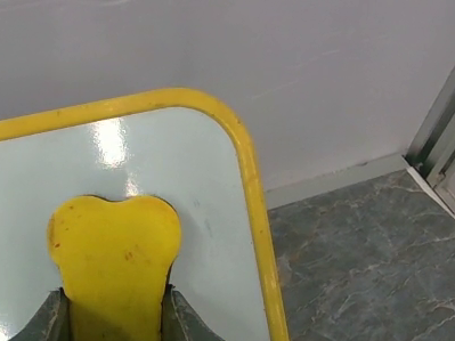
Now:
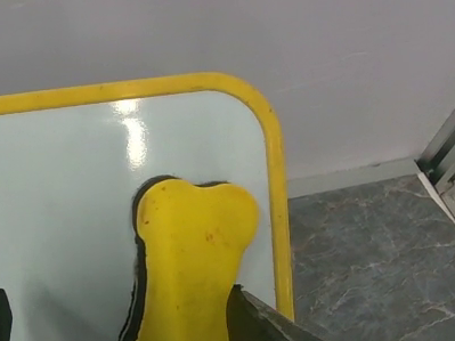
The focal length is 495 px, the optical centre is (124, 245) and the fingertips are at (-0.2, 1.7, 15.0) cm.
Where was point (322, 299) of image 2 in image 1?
[322, 308]
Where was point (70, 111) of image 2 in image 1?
[26, 140]
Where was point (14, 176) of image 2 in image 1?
out of view
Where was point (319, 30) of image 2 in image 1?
[287, 32]
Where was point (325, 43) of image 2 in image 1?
[295, 45]
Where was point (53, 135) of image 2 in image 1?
[11, 166]
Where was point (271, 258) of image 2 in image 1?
[256, 271]
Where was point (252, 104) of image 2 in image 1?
[218, 116]
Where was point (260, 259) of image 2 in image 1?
[244, 273]
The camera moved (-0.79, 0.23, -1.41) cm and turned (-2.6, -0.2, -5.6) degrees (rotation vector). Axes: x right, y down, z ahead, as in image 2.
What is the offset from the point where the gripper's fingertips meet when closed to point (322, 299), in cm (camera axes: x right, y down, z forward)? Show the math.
In image 1: (322, 308)
Lens distortion: small
Without the rotation = (322, 308) rotated by (2.6, 0.2, 5.6) degrees = (317, 304)
Parallax in x = 317 - 322 = -5 px, too small to triangulate
Depth: about 34.3 cm
Right of the camera = (x - centre x) * depth / focal length = (322 - 124) * 34.3 / 495 = 13.7 cm
Down from the camera = (y - centre y) * depth / focal length = (299 - 245) * 34.3 / 495 = 3.7 cm
From the fingertips = (right, down, depth) - fingertips = (13.7, 3.7, 34.3) - (-0.2, 1.7, 15.0) = (13.9, 2.0, 19.3) cm
Between the fingers? no
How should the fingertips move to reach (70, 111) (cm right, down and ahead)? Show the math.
In image 1: (26, 140)
Lens distortion: small
Without the rotation = (26, 140) rotated by (2.6, 0.2, 5.6) degrees = (39, 107)
Parallax in x = 39 - 70 = -31 px
Pixels from centre = 39 - 124 = -85 px
Depth = (focal length * move right - pixels from centre * move ahead) / parallax = (495 * (-0.79) - (-85) * (-1.41)) / (-31) = (-391.05 - 119.85) / (-31) = -510.9 / (-31) = 16.5 cm
Right of the camera = (x - centre x) * depth / focal length = (70 - 124) * 16.5 / 495 = -1.8 cm
Down from the camera = (y - centre y) * depth / focal length = (111 - 245) * 16.5 / 495 = -4.5 cm
From the fingertips = (right, down, depth) - fingertips = (-1.8, -4.5, 16.5) - (-0.2, 1.7, 15.0) = (-1.6, -6.2, 1.5) cm
Between the fingers? no
